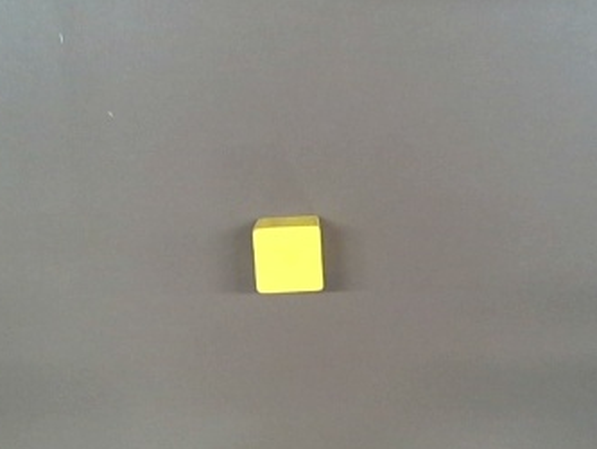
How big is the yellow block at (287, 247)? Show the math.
True size ≈ 5.6 cm
Endpoints: (286, 218), (290, 293)
Size in the image = sqrt((290 - 286)^2 + (293 - 218)^2) = 75 px
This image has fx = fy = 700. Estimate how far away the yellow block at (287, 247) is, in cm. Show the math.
Distance from the camera = focal length * true size / size in the image = 700 * 5.6 / 75 = 52.3 cm
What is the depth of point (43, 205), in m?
0.560
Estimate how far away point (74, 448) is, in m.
0.597
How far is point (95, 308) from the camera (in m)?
0.574
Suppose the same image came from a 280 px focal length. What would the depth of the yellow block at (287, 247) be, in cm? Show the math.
Distance from the camera = focal length * true size / size in the image = 280 * 5.6 / 75 = 20.9 cm
